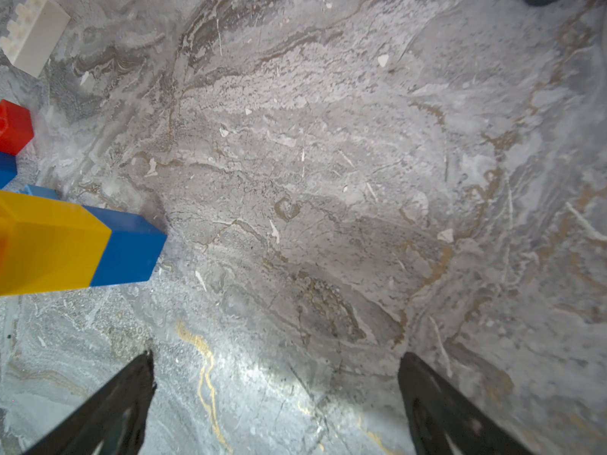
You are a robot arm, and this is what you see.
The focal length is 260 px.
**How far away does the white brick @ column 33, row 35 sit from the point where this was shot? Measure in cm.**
20.2cm

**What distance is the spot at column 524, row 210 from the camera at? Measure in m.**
0.115m

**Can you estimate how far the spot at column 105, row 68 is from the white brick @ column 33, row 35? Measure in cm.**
8.6cm

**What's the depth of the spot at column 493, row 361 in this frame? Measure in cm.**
11.3cm

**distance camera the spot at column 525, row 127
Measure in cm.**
11.8cm

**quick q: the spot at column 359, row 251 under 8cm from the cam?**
Nope

